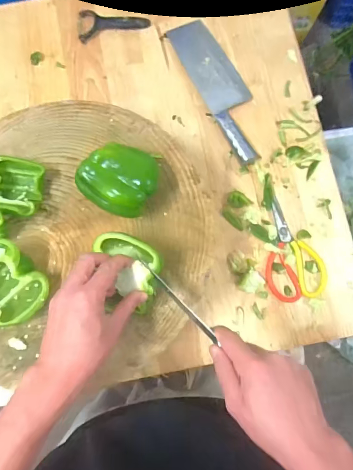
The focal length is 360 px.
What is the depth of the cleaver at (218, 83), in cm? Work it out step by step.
Opposite edges: (182, 25), (258, 158)
Real size ~ 29.6 cm
Apparent size = sqrt((258 - 182)**2 + (158 - 25)**2) = 153 px
Distance = focal length * real size / apparent size = 360 * 29.6 / 153 = 69.6 cm
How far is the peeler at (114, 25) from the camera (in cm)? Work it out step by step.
Opposite edges: (78, 38), (150, 20)
Real size ~ 14.9 cm
Apparent size = sqrt((150 - 78)**2 + (38 - 20)**2) = 74 px
Distance = focal length * real size / apparent size = 360 * 14.9 / 74 = 72.5 cm
